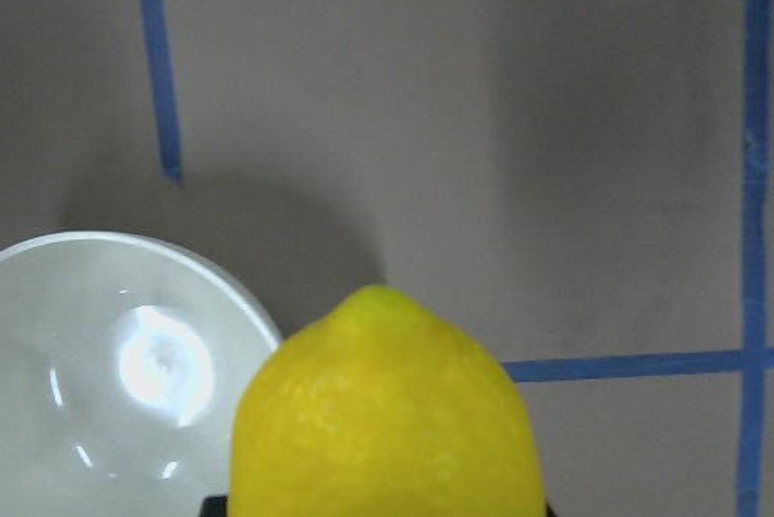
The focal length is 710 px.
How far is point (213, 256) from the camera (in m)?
0.32
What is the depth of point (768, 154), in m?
0.29
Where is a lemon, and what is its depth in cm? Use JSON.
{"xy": [388, 511], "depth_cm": 12.7}
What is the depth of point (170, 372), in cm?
32.9
